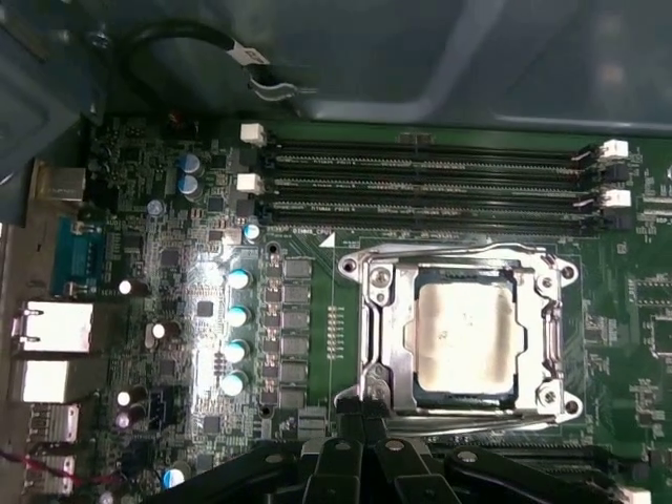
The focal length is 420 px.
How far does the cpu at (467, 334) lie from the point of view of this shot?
The camera is separated from the cpu at (467, 334) by 168 mm.

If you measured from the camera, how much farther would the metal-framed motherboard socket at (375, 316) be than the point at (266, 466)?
The distance from the camera to the metal-framed motherboard socket at (375, 316) exceeds that to the point at (266, 466) by 70 mm.

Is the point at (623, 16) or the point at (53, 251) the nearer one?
Of the two, the point at (623, 16) and the point at (53, 251), the one nearest the camera is the point at (623, 16).

